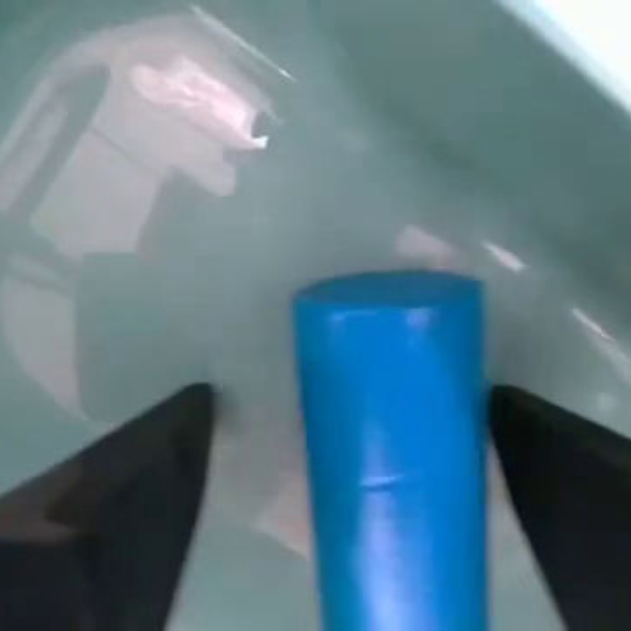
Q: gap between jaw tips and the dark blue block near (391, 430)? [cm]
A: 1.8 cm from the fingertips.
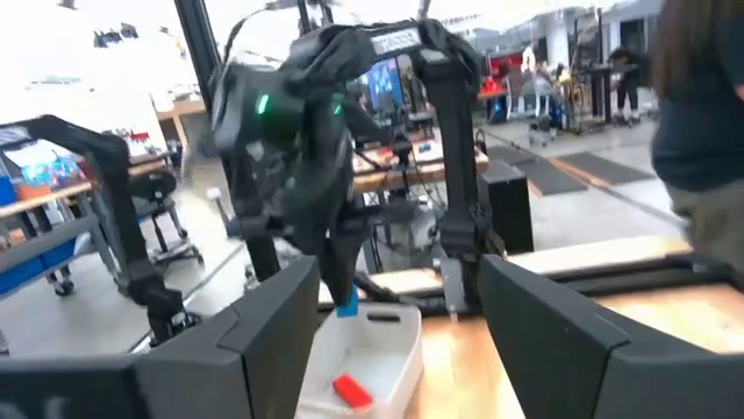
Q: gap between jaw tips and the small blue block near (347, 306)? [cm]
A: 33.5 cm from the fingertips.
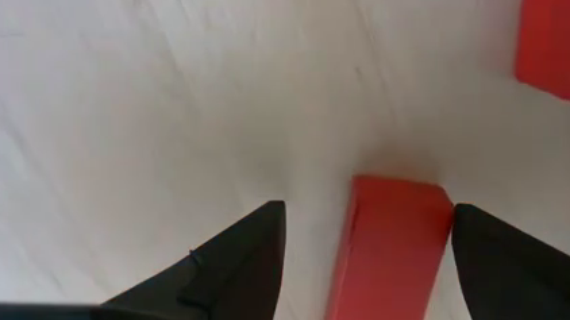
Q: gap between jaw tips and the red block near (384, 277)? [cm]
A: 1.6 cm from the fingertips.
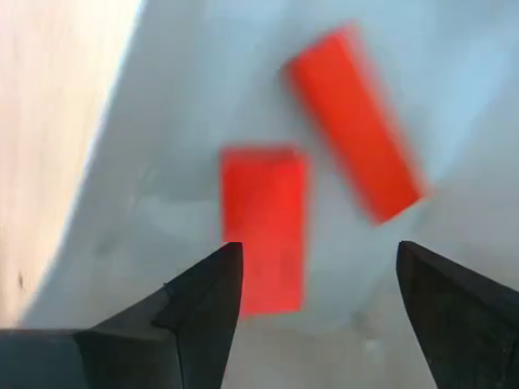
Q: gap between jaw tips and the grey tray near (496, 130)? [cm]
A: 11.9 cm from the fingertips.
